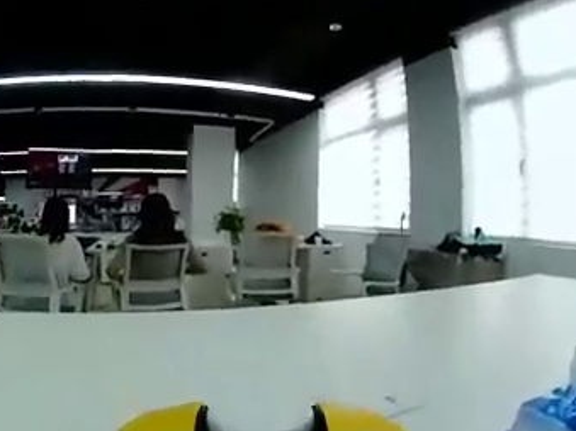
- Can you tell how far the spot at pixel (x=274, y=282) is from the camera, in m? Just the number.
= 3.00
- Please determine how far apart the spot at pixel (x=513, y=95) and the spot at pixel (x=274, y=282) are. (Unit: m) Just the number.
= 2.48
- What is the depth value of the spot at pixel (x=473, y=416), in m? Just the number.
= 0.36
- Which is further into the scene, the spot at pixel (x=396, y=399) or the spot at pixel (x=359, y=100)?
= spot at pixel (x=359, y=100)
